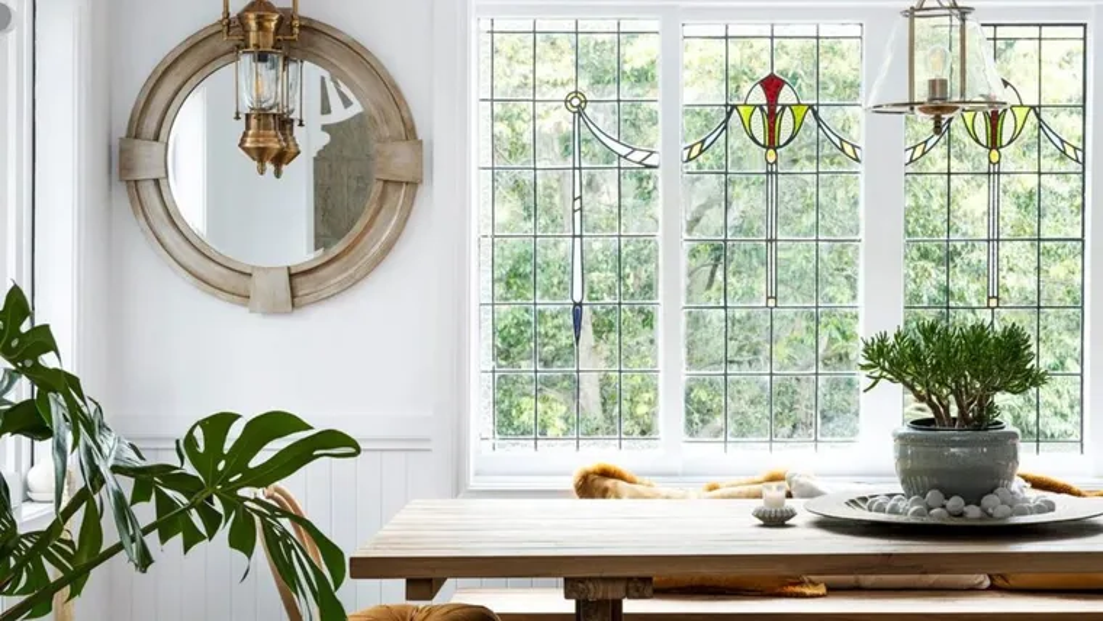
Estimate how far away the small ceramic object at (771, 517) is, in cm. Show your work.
Opposite edges: (752, 515), (797, 515)
Physical size ~ 10.0 cm
Apparent size = 797 - 752 = 45 px
Focal length ~ 1400 px
Distance from the camera = focal length * physical size / apparent size = 1400 * 10.0 / 45 = 311.1 cm
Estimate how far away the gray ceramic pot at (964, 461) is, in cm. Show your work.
Opposite edges: (894, 455), (1019, 466)
Physical size ~ 27.2 cm
Apparent size = sqrt((1019 - 894)**2 + (466 - 455)**2) = 125 px
Distance from the camera = focal length * physical size / apparent size = 1400 * 27.2 / 125 = 304.6 cm
